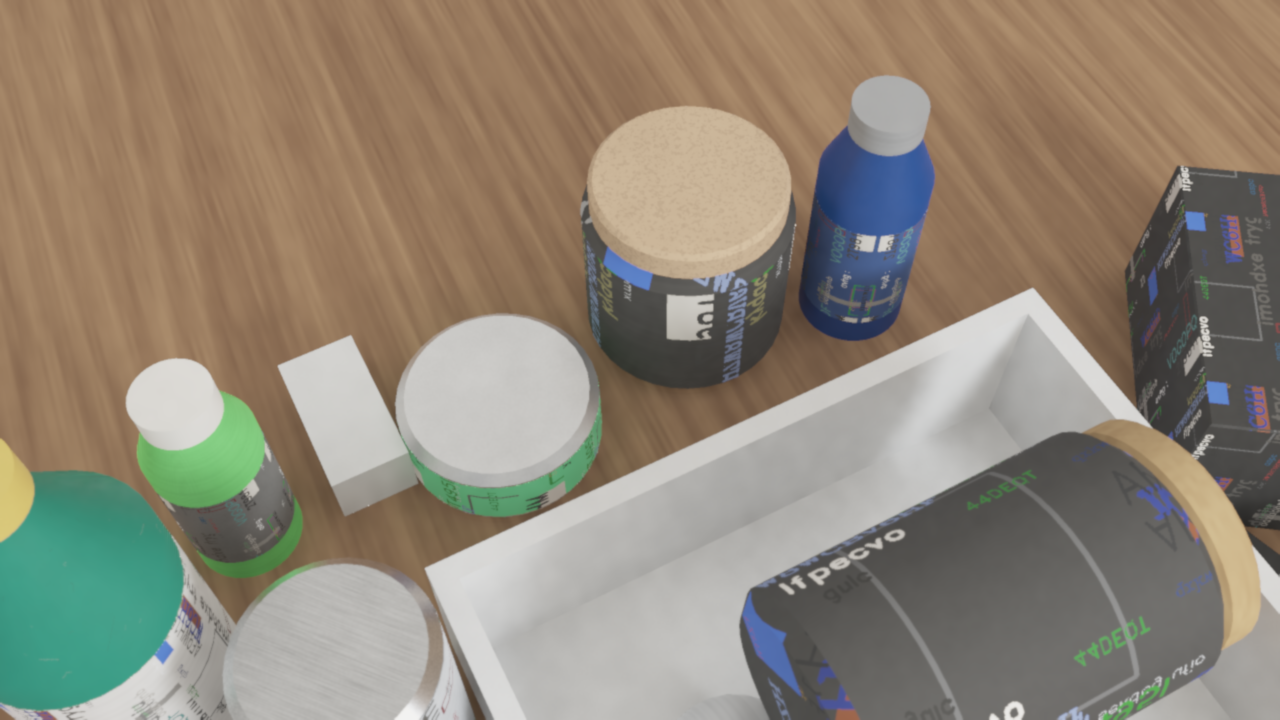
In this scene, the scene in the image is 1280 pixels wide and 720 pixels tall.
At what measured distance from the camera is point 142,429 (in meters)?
0.450

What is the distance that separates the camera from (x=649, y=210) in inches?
20.26

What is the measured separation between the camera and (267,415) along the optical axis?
0.575 metres

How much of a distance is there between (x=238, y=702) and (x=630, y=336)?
0.234 meters

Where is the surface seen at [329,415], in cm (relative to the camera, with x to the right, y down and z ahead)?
(-13.0, 2.3, 54.3)

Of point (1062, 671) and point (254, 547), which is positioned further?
point (254, 547)

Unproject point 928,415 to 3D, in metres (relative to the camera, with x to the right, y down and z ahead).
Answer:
(0.120, 0.023, 0.543)

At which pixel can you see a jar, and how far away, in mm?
(687,245), 505 mm

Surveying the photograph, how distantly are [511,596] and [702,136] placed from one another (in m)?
0.201

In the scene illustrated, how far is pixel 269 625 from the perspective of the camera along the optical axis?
39.3cm

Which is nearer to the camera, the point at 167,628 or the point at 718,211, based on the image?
the point at 167,628

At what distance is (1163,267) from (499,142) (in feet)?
1.056

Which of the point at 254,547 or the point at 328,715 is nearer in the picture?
the point at 328,715

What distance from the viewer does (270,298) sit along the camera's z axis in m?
0.610

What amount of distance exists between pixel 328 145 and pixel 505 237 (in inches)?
4.39

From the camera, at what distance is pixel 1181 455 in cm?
40.5

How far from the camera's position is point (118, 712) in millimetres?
398

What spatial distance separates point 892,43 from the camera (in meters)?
0.699
